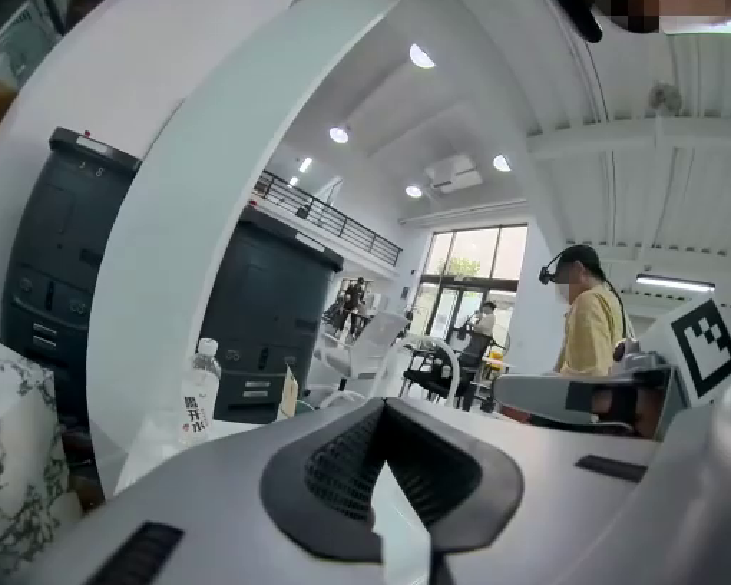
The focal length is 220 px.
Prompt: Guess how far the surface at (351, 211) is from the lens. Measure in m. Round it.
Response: From the viewpoint of this photo, the surface at (351, 211) is 6.2 m away.

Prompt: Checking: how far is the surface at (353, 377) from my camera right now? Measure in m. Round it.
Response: In camera coordinates, the surface at (353, 377) has a depth of 1.4 m.

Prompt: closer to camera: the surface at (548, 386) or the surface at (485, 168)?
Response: Looking at the surface at (548, 386) and the surface at (485, 168), the camera sits closer to the surface at (548, 386).

